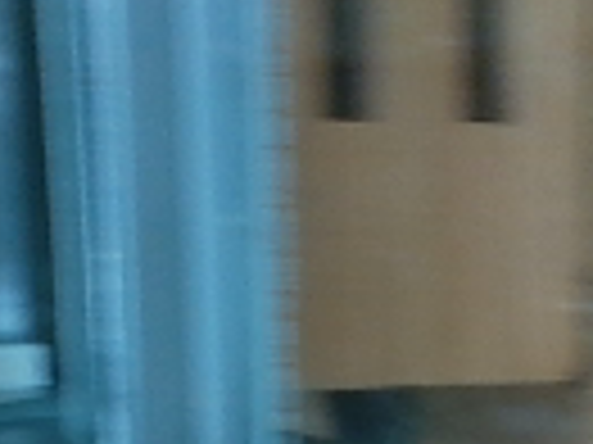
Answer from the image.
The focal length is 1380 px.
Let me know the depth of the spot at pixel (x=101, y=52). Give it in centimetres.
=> 21.8 centimetres
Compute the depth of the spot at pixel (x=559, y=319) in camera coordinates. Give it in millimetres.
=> 239 millimetres
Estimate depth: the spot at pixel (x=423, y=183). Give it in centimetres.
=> 23.1 centimetres
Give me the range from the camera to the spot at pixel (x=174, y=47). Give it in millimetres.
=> 217 millimetres
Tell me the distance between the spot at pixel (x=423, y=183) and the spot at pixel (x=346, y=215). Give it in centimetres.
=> 1.4 centimetres
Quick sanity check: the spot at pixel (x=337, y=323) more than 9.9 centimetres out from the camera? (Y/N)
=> Y
